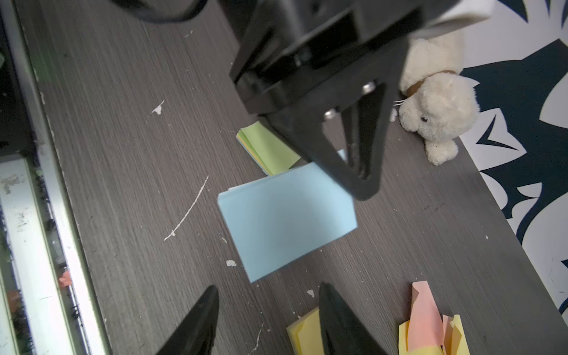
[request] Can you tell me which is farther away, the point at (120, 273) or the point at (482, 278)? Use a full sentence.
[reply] Between the point at (120, 273) and the point at (482, 278), the more distant from the lens is the point at (482, 278).
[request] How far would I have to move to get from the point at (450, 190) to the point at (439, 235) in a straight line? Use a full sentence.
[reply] The distance separating the point at (450, 190) and the point at (439, 235) is roughly 4.3 in.
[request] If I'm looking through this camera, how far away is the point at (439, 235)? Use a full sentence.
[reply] In camera coordinates, the point at (439, 235) has a depth of 13.7 in.
